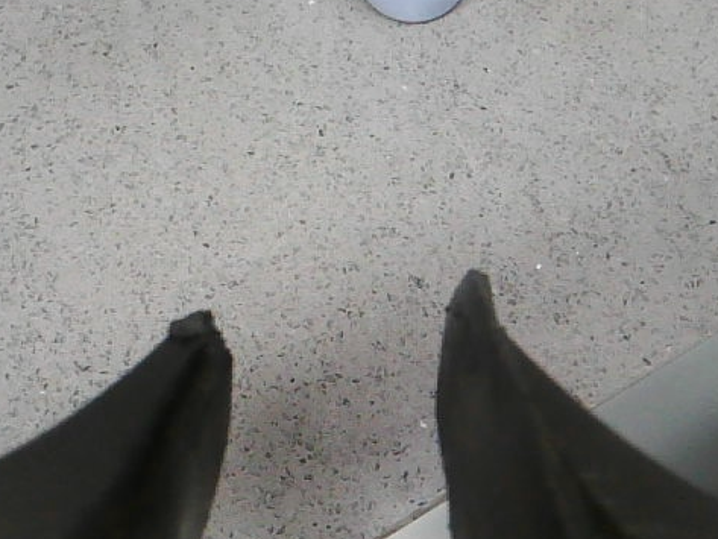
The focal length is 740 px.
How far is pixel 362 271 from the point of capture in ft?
1.031

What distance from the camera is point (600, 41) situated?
0.359 meters

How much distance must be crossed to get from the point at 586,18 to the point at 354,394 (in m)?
0.217

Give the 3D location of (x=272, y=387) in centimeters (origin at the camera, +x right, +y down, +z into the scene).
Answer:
(-3.4, 4.6, 29.7)

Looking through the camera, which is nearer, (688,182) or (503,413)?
(503,413)

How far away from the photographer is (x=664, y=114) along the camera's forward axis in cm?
34.8

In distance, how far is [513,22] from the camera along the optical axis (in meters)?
0.360

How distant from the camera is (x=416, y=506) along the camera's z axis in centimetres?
28.6

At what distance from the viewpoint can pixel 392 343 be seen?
305mm

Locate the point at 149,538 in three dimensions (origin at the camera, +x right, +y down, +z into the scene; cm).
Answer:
(-2.3, 2.9, 8.6)

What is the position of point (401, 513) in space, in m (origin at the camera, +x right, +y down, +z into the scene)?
(0.016, 0.089, 0.285)

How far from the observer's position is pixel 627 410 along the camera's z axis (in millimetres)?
303

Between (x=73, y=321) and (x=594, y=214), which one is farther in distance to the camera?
(x=594, y=214)

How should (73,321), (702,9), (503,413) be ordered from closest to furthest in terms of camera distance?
(503,413) < (73,321) < (702,9)

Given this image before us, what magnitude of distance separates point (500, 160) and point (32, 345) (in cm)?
21.1

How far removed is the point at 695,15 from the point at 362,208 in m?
0.200

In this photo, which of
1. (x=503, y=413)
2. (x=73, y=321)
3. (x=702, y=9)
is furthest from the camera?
(x=702, y=9)

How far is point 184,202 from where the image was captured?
12.57 inches

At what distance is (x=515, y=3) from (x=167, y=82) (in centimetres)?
17.5

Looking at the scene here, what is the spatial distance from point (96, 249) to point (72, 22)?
4.64 inches

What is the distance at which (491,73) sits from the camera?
35.0 cm

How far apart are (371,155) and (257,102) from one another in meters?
0.059

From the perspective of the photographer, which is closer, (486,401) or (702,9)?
(486,401)
